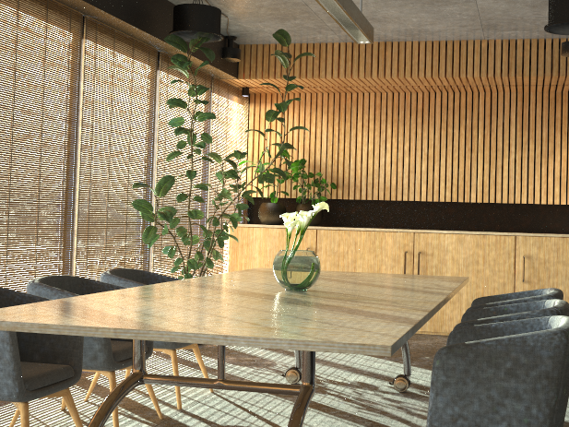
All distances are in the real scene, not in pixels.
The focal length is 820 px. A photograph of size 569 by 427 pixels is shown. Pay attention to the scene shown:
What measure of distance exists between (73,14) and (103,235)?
199cm

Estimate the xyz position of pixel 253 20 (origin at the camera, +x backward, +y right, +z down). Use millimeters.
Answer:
(-8852, -339, -2091)

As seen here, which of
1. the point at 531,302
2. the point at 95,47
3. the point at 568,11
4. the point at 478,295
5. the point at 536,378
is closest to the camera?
the point at 536,378

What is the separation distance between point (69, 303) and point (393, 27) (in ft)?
19.3

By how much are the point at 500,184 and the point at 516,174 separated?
0.24 m

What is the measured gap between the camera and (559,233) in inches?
398

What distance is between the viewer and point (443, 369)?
352cm

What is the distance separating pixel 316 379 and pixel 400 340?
160 inches

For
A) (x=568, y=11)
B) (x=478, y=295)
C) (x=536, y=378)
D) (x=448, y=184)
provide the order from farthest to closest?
(x=448, y=184), (x=478, y=295), (x=568, y=11), (x=536, y=378)

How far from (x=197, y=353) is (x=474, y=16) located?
445 centimetres

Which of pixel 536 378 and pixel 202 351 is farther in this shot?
pixel 202 351

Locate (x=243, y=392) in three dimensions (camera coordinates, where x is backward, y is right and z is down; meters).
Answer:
(-6.46, -0.32, 1.39)

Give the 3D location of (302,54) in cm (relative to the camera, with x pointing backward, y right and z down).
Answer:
(-835, 18, -163)

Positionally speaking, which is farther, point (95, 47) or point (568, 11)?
point (95, 47)

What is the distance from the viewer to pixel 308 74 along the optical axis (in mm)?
9853

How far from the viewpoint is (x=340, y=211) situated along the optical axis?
11083mm

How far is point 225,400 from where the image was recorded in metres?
6.16

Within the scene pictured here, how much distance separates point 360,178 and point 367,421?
5.55 meters

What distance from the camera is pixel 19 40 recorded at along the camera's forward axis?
6.30m

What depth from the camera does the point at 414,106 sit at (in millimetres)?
10608

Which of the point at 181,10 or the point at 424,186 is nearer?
the point at 181,10

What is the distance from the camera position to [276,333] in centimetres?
312

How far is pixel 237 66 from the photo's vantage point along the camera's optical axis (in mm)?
10112
